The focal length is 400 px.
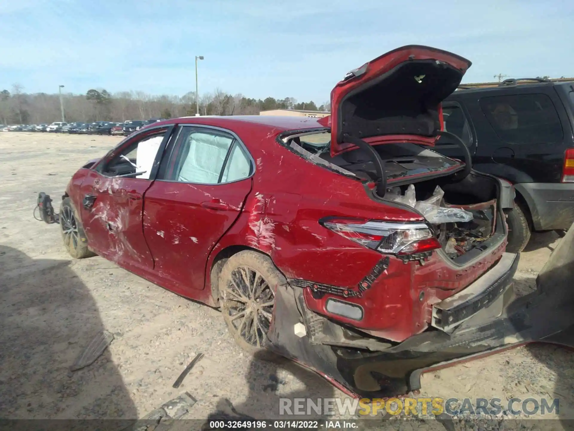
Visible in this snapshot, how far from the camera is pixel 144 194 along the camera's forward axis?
138 inches

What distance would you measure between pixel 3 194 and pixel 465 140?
9126mm

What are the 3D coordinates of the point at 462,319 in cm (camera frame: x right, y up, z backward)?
(104, -62, -237)

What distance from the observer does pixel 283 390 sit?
2670 mm

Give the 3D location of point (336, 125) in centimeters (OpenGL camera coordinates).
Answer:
(31, 56, -250)

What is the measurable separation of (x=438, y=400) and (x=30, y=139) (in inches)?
1259

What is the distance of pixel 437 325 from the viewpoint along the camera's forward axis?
232cm

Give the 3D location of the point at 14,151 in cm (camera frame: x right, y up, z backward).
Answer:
(-1310, 307, -1912)

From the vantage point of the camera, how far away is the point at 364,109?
107 inches

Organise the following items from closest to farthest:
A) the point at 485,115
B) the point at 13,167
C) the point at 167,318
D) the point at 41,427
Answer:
1. the point at 41,427
2. the point at 167,318
3. the point at 485,115
4. the point at 13,167

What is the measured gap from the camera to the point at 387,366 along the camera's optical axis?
2.35 metres

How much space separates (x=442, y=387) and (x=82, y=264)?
4.10 metres

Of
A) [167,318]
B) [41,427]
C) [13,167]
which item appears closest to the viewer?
[41,427]

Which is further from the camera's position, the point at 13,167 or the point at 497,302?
the point at 13,167

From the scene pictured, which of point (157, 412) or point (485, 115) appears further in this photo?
point (485, 115)

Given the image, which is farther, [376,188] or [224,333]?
[224,333]

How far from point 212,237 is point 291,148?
896 mm

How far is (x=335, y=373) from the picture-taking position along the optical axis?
2.39 metres

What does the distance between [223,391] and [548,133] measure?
4.18 m

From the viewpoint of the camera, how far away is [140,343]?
3186mm

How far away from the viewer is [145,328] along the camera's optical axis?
3.40 m

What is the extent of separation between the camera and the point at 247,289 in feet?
9.55

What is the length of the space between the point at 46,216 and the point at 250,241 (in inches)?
163
